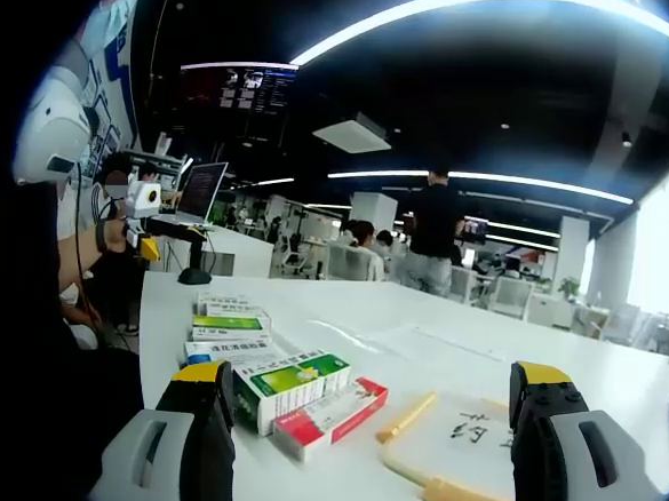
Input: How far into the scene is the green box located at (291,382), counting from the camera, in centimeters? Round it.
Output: 20
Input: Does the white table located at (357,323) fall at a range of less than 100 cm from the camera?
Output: yes
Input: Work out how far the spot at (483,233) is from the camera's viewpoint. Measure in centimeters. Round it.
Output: 300
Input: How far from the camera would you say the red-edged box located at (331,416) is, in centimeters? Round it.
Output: 19
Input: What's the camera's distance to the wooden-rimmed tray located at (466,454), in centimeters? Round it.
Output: 14
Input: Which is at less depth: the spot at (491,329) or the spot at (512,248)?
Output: spot at (491,329)
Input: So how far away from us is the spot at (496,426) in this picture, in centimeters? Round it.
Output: 18
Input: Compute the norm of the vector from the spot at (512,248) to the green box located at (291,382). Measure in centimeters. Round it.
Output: 562
